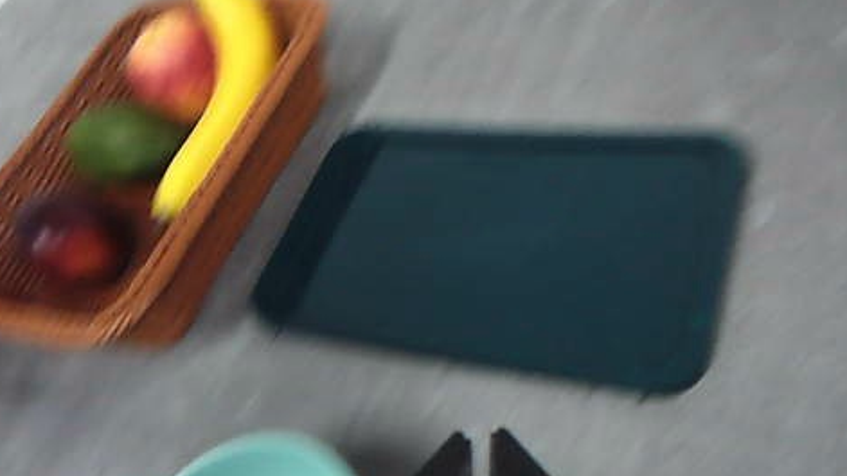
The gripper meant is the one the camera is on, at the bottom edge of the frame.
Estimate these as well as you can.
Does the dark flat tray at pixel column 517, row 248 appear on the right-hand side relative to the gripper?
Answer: yes
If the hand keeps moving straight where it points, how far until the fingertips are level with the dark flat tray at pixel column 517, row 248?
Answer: 31.4 centimetres
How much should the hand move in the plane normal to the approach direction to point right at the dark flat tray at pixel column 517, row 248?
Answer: right by 2.2 centimetres; down by 8.1 centimetres
